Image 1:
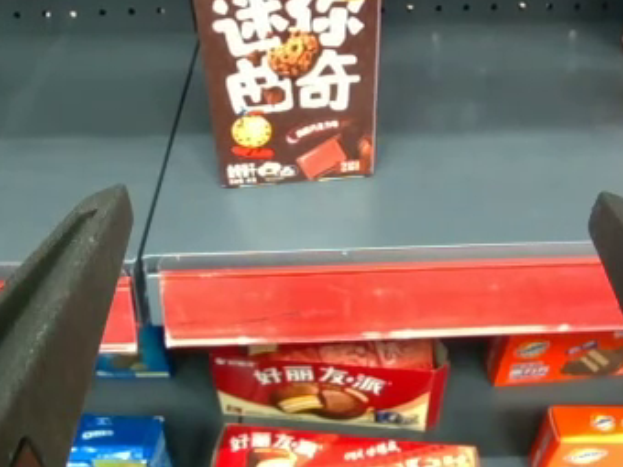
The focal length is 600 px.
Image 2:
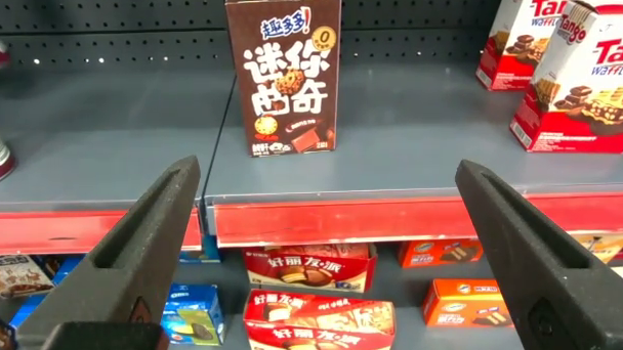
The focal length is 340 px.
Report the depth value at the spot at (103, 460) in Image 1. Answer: The camera is 52.4 centimetres from the spot at (103, 460) in Image 1.
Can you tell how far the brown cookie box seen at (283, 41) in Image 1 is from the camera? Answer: The camera is 28.7 centimetres from the brown cookie box seen at (283, 41) in Image 1.
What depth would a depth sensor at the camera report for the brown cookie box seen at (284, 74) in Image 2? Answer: Close to 28.4 centimetres.
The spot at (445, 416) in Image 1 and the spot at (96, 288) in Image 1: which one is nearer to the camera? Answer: I'd say the spot at (96, 288) in Image 1.
